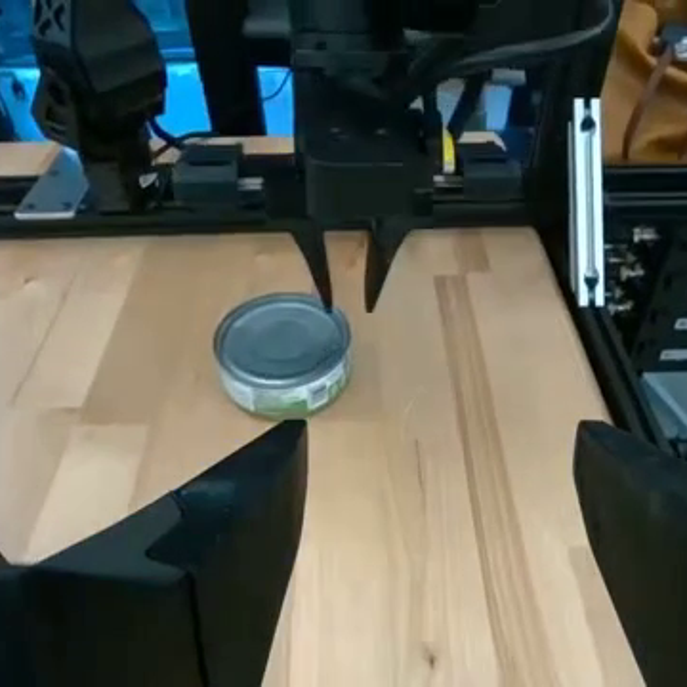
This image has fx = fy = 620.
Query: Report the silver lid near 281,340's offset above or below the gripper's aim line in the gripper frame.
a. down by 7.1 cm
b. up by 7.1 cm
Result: a
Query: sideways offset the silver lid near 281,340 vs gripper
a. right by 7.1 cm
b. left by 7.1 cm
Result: b
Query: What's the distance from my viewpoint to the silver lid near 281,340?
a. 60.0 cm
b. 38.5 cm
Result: b
